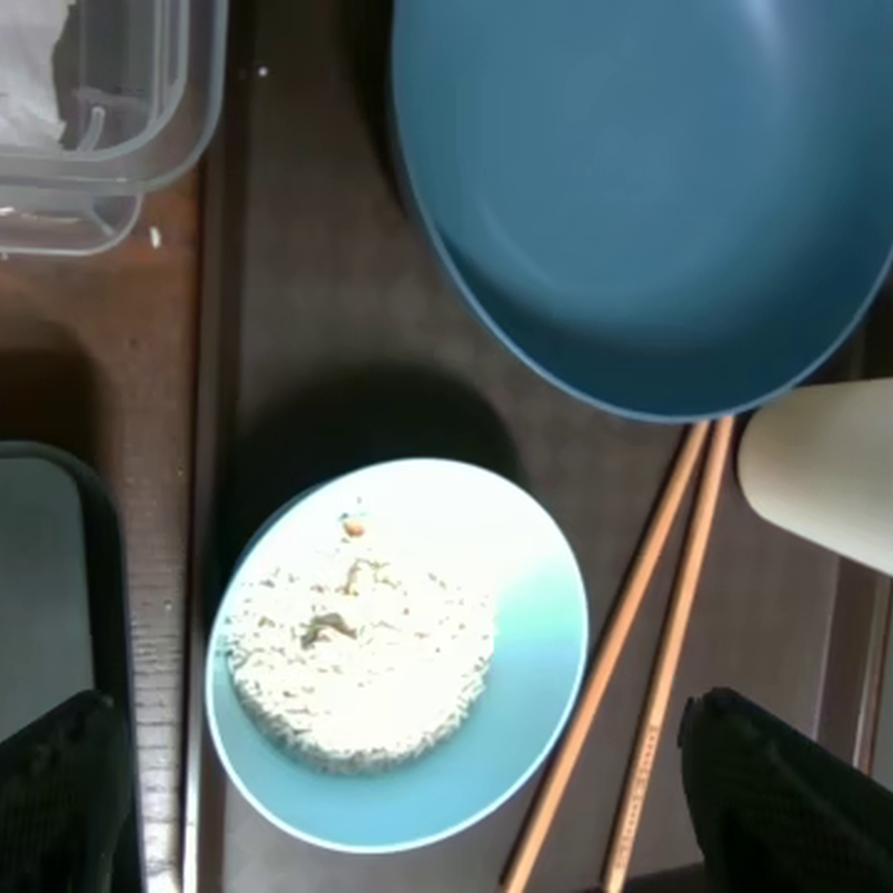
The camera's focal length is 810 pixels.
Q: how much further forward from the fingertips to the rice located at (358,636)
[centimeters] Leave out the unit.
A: 14.3
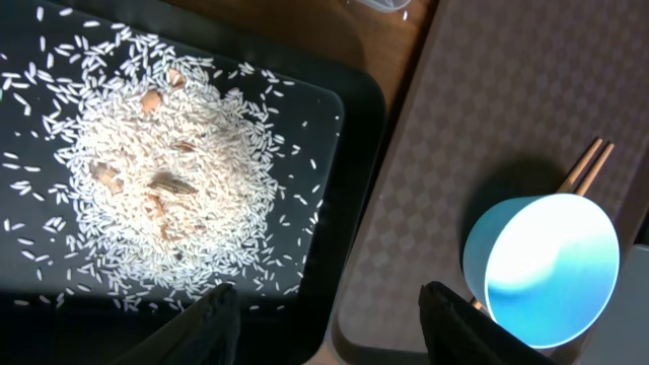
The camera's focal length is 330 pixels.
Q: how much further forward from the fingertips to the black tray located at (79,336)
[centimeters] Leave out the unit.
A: 5.7
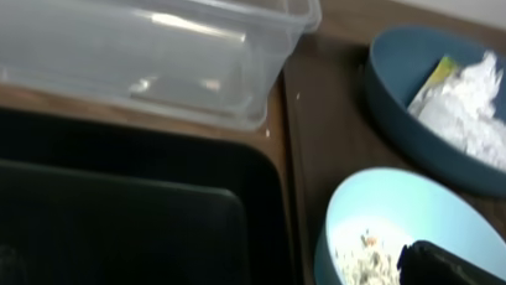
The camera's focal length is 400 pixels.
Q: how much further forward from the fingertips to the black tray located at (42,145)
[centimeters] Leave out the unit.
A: 14.6
